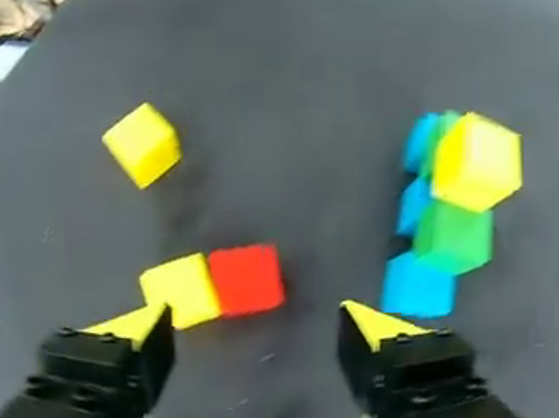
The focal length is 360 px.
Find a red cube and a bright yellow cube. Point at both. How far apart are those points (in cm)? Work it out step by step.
Red cube: pixel (245, 274), depth ≈ 16.4 cm
Bright yellow cube: pixel (479, 155), depth ≈ 13.2 cm
Difference across the image ≈ 11.3 cm
Depth difference = 16.4 - 13.2 = 3.2 cm
Straight-line distance = √(difference across the image² + depth difference²) = √(11.3² + 3.2²) = 11.7 cm
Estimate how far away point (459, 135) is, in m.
0.15
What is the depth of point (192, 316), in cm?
15.5
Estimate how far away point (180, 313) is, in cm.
15.4
